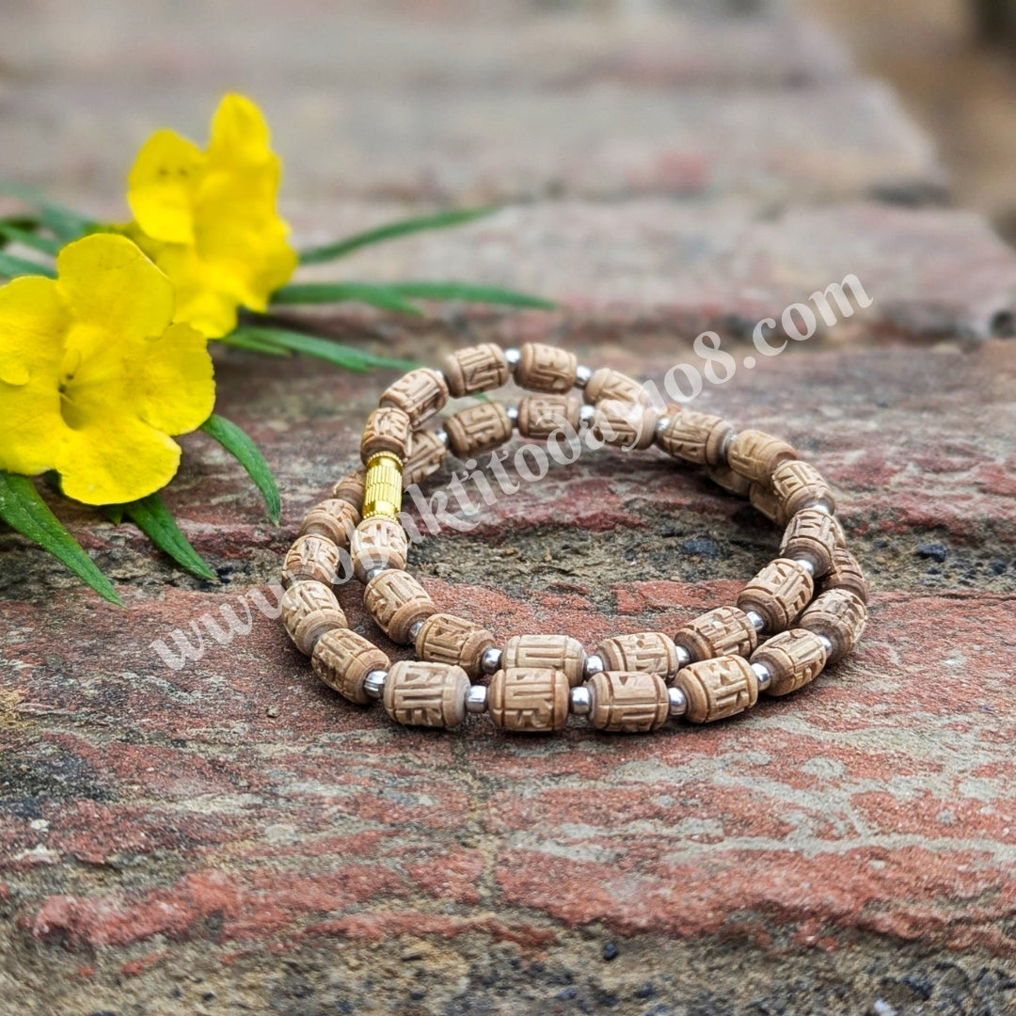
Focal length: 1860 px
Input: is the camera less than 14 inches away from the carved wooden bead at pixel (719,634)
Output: yes
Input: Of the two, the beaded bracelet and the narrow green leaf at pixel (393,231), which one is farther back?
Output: the narrow green leaf
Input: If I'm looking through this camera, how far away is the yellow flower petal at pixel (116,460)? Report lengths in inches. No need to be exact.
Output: 9 inches
